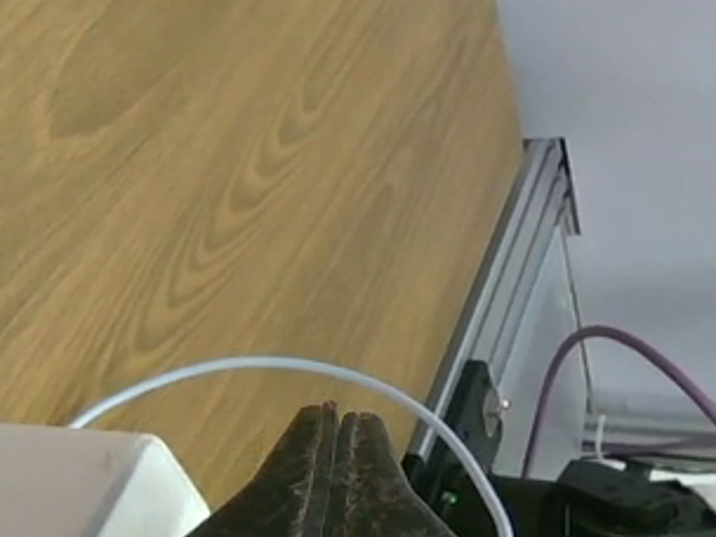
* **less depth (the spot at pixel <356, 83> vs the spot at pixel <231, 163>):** the spot at pixel <231, 163>
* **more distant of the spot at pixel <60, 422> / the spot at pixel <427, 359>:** the spot at pixel <427, 359>
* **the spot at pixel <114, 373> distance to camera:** 268 mm
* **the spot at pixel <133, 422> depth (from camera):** 276 mm
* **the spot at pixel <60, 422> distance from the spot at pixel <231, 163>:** 113 mm
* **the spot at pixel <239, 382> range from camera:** 328 mm
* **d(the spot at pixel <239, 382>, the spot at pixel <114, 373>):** 67 mm
